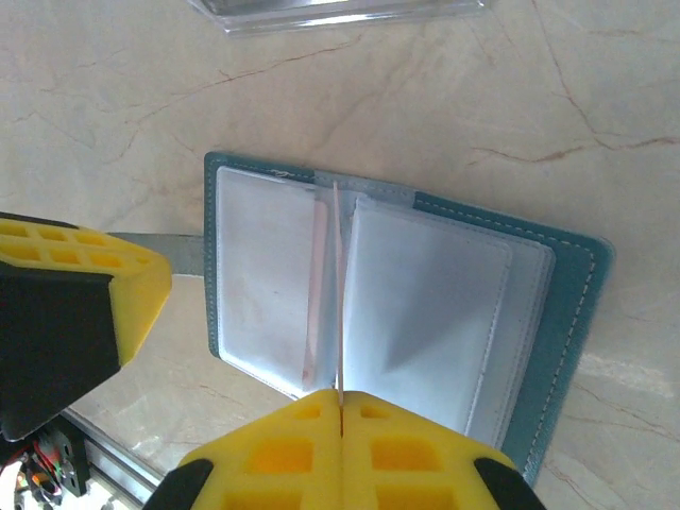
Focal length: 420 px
- Which is nearer in depth, the surface at (96, 135) or the surface at (274, 74)?
- The surface at (274, 74) sits closer.
- in the picture how much farther away the surface at (119, 179) is than the surface at (337, 270)
Round it.
- My estimate is 7 cm.
- Tell me how far into the scene the surface at (621, 169) sits, measured from the camera. Round it.
- 11 cm from the camera.
- Estimate the real-world distance between the surface at (592, 17) and the surface at (337, 270). Round it.
- roughly 10 cm
